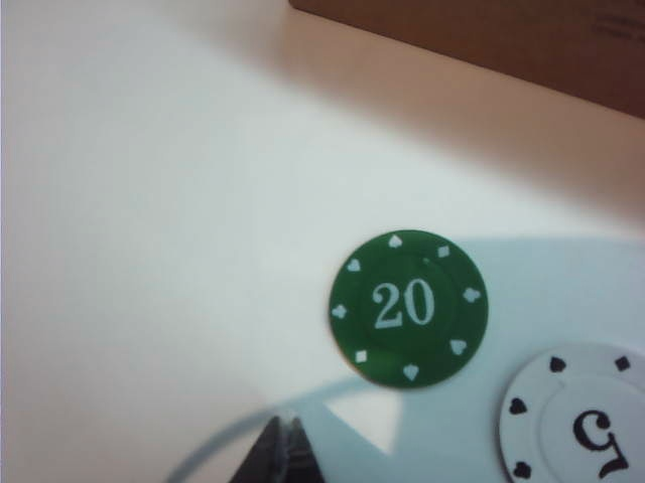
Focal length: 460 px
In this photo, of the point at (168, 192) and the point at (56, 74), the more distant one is the point at (56, 74).
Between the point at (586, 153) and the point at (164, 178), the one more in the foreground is the point at (586, 153).
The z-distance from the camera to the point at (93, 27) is 0.189 m.
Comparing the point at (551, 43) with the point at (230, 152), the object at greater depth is the point at (230, 152).
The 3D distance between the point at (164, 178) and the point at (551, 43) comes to 0.118 m.
